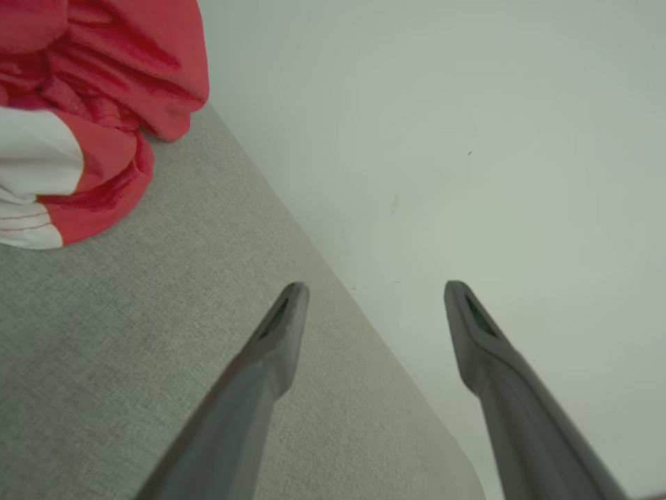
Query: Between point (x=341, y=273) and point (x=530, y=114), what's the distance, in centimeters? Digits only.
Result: 46.5
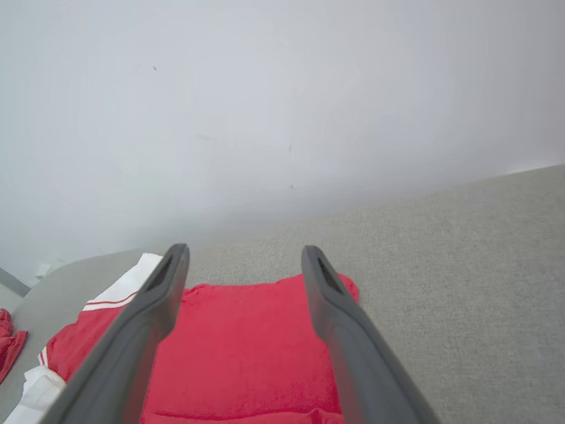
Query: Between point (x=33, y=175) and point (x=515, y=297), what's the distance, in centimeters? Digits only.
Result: 103.3
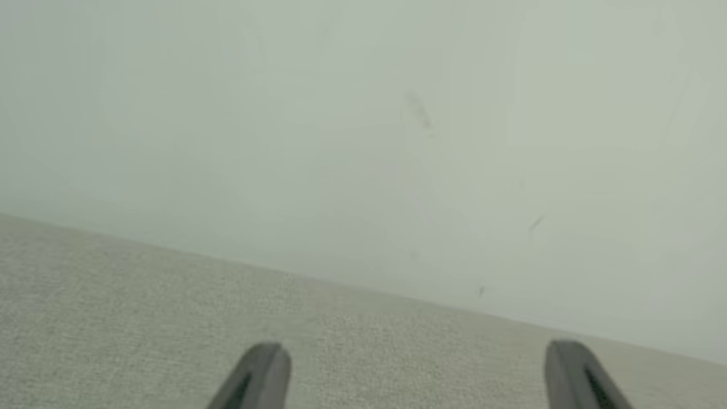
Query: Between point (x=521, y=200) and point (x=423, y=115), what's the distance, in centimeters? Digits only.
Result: 14.3
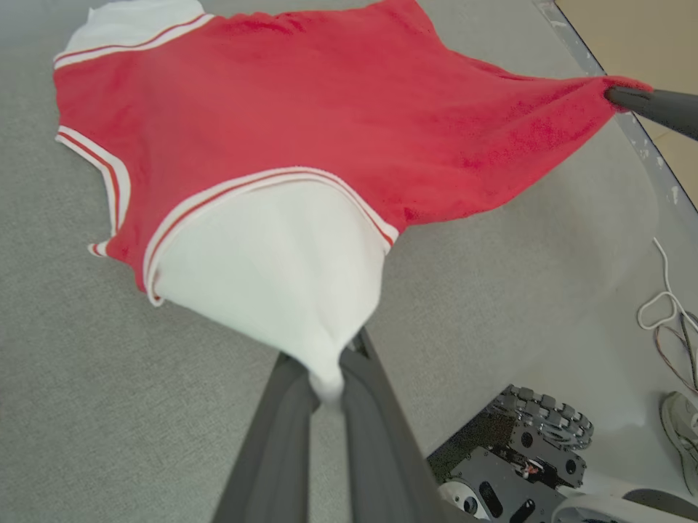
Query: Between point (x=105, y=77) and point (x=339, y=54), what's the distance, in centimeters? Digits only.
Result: 22.7
